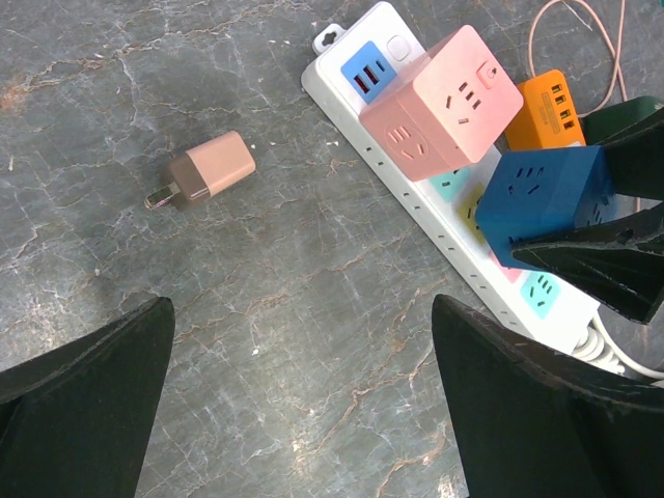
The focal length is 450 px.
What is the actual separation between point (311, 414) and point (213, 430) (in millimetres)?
66

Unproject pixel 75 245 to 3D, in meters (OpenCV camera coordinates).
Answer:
(-0.144, -0.002, 0.242)

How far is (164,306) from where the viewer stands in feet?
0.46

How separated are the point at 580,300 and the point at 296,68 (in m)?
0.29

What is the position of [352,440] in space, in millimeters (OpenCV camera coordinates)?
(14, 134, 314)

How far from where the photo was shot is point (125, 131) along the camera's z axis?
0.837ft

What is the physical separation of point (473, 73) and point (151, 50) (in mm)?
189

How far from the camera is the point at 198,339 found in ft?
0.89

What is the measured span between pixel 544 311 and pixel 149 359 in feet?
1.05

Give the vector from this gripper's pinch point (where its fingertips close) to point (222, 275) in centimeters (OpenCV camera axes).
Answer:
(-5.9, -0.2, 12.9)

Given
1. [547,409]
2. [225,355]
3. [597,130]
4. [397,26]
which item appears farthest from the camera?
[597,130]

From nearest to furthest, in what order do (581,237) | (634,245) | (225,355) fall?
(634,245) < (581,237) < (225,355)

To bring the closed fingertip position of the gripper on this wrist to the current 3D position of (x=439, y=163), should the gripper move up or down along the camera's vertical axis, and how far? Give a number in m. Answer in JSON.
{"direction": "up", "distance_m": 0.069}

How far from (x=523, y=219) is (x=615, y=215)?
69 millimetres

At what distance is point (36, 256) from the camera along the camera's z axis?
0.765ft

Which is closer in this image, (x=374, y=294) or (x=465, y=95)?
(x=465, y=95)

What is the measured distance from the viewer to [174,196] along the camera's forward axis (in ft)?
0.82

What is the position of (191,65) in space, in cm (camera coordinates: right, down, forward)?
(-8.8, -11.4, 27.3)

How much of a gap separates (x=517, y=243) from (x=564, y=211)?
3.7 cm

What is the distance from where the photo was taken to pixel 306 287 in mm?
302

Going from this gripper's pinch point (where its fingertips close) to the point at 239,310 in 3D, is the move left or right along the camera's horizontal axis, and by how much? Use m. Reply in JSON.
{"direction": "left", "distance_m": 0.049}

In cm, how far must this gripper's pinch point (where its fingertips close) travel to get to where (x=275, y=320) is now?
14.8

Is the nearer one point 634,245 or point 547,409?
point 547,409

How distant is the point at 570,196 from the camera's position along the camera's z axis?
0.845 ft

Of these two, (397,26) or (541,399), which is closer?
(541,399)

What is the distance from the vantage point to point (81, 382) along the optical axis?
0.09m

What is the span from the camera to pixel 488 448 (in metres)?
0.10
